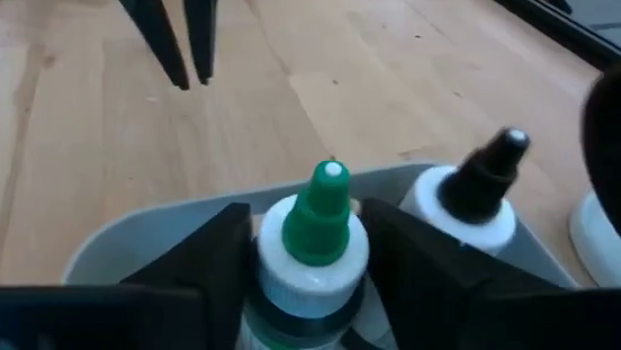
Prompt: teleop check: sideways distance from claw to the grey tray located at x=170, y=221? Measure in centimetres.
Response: 4.3 cm left.

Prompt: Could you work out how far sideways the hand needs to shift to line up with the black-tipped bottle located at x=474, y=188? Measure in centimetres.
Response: 3.9 cm right.

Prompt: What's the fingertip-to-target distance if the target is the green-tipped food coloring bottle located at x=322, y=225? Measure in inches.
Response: 1.4 in.

